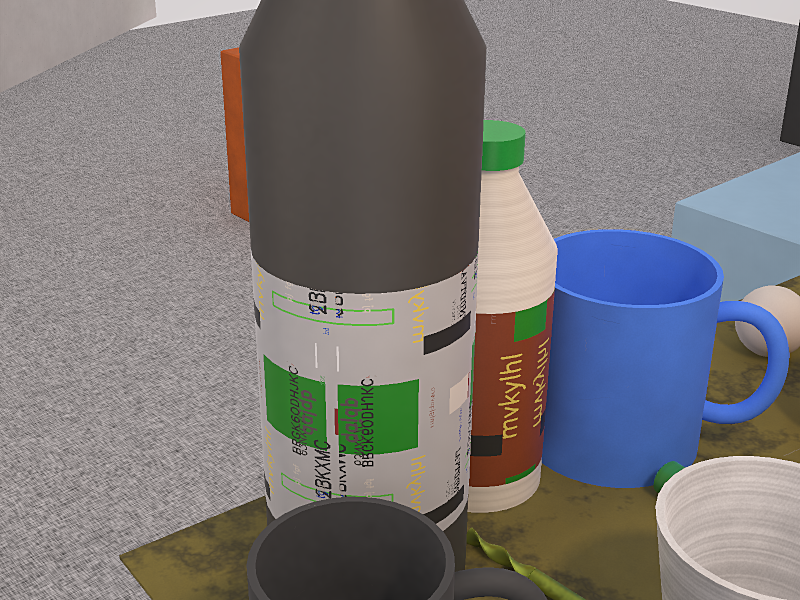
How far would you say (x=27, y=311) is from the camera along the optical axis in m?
2.58

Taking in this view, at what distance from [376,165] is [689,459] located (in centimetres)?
27.6

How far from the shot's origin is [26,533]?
1856 mm

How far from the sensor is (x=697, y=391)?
1.779 ft

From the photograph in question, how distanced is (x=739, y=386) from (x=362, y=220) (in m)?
0.34

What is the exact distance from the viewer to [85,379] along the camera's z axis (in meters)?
2.31

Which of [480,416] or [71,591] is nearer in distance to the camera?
[480,416]

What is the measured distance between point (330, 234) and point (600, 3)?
5.60 meters

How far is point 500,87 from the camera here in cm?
427.9

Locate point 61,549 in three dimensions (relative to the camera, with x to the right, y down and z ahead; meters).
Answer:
(-0.554, 0.408, 1.820)

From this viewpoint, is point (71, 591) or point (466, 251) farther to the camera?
point (71, 591)

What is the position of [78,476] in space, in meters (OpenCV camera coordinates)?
(-0.579, 0.318, 2.001)

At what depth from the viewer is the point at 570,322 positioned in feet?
1.72

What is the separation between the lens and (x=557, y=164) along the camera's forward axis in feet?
11.48

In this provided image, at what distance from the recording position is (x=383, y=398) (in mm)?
412

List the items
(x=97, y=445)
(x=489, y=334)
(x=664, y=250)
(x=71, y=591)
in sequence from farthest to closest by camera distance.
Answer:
(x=97, y=445) > (x=71, y=591) > (x=664, y=250) > (x=489, y=334)

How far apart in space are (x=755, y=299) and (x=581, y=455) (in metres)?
0.18
